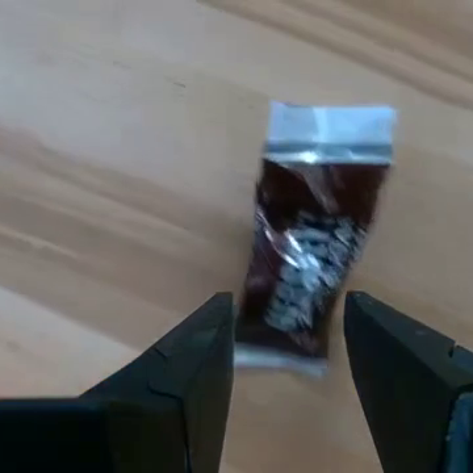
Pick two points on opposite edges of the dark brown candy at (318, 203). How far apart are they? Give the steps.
Physical size ≈ 7.5 cm
Edge pixels: (288, 369), (336, 106)
Apparent size = sqrt((336 - 288)^2 + (369 - 106)^2) = 267 px
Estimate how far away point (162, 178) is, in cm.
12.7
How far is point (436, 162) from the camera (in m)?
0.110
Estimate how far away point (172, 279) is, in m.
0.132
